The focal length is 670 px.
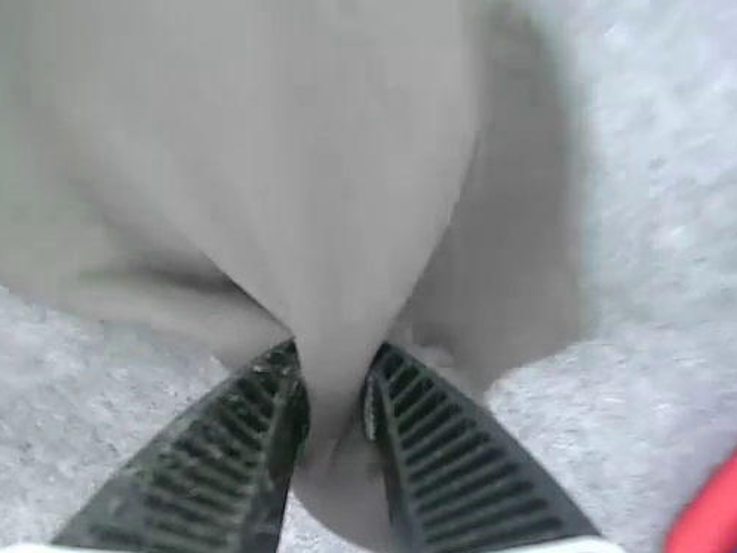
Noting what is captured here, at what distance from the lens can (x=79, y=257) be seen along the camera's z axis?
19.4cm

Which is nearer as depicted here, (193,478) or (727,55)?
(193,478)

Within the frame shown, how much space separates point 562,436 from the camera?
0.245m

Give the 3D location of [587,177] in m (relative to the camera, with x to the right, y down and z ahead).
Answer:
(0.070, -0.032, 0.215)

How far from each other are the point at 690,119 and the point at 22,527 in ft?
0.921

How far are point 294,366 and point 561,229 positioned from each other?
0.119 meters

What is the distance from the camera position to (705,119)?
0.209 metres

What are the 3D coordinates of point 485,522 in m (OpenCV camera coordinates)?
(0.014, 0.030, 0.082)

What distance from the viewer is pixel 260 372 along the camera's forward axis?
0.110 m

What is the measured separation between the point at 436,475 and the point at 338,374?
0.129ft

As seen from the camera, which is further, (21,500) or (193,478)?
(21,500)

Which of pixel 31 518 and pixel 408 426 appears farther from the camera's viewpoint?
pixel 31 518

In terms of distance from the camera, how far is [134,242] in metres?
0.191

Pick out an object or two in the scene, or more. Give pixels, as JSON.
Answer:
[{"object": "olive shirt", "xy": [257, 140]}]

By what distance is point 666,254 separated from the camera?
22.3 centimetres

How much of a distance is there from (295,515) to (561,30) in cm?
19.4

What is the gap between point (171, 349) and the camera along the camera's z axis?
0.239 m

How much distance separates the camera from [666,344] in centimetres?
23.3
